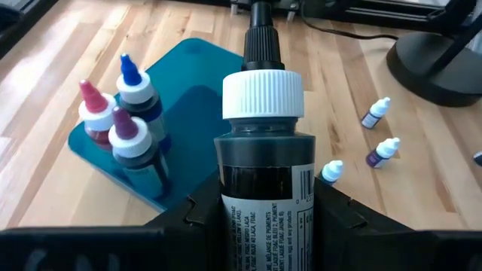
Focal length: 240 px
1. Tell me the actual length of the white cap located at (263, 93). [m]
Around 0.026 metres.
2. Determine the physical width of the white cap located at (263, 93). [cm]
Around 1.4 centimetres.
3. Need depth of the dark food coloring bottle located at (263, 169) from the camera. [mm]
Around 68 millimetres.
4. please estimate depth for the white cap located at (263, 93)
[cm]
Around 7.1 centimetres.
